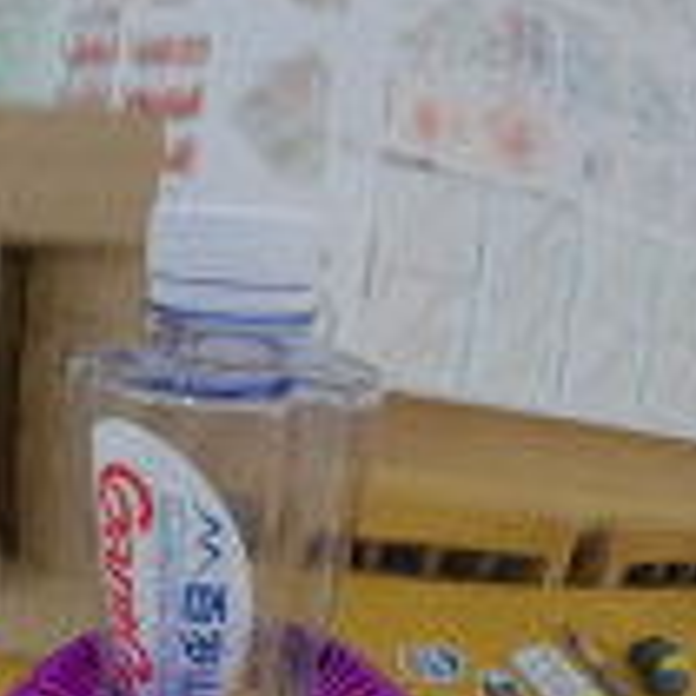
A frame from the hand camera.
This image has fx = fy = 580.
The vector from the surface at (122,82) to the surface at (659,401) has a length of 0.726 metres.
The surface at (566,222) is at a depth of 0.616 metres.
The surface at (122,82) has a depth from the camera of 0.543 metres.
The camera is separated from the surface at (387,228) by 0.591 metres.
